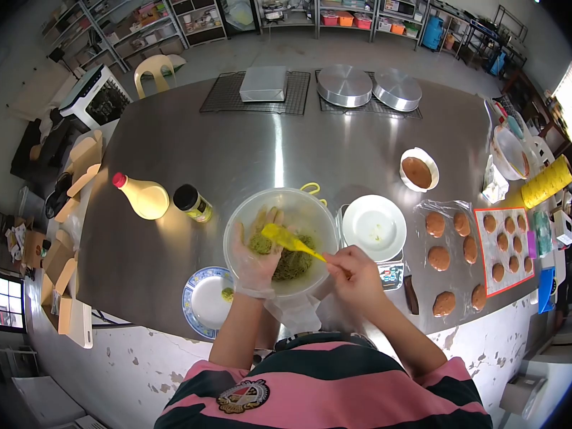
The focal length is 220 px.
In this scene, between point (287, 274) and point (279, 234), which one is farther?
point (287, 274)

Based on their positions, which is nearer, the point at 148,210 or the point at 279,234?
the point at 279,234

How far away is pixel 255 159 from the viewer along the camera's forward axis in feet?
6.413

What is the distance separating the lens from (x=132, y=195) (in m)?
0.477

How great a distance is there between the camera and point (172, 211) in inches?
25.56

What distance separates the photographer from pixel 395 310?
27.6 cm

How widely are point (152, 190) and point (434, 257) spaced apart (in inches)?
31.97

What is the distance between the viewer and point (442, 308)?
0.453 meters

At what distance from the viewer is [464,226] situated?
52.3cm

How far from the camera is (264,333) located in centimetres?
58.3

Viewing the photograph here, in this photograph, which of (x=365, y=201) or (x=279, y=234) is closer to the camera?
(x=279, y=234)

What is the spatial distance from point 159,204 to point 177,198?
13.3 centimetres

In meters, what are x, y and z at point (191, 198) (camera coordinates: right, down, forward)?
(-0.231, -0.040, 0.501)

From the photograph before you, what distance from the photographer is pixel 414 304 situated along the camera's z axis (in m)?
0.459

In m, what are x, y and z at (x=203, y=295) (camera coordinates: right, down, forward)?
(-0.209, 0.207, 0.506)

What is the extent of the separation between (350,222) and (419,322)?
0.341 m

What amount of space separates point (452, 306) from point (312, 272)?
0.437 meters

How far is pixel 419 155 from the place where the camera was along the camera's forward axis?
1.845 ft

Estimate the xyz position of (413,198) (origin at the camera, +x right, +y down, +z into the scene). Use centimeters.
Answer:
(38.8, -4.8, 58.8)

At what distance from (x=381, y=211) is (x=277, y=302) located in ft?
1.089

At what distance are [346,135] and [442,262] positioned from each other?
1.950ft
